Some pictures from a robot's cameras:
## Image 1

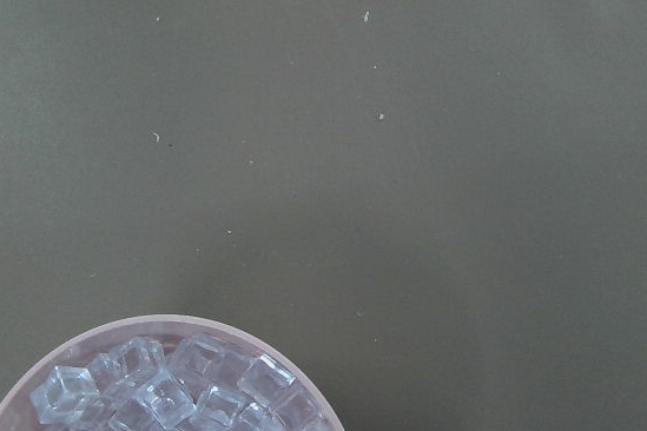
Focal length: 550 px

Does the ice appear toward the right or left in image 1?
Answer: left
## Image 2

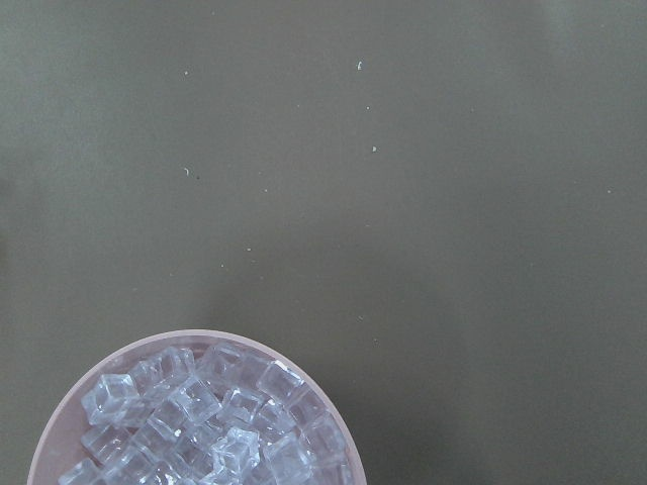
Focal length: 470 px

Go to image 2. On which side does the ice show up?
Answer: left
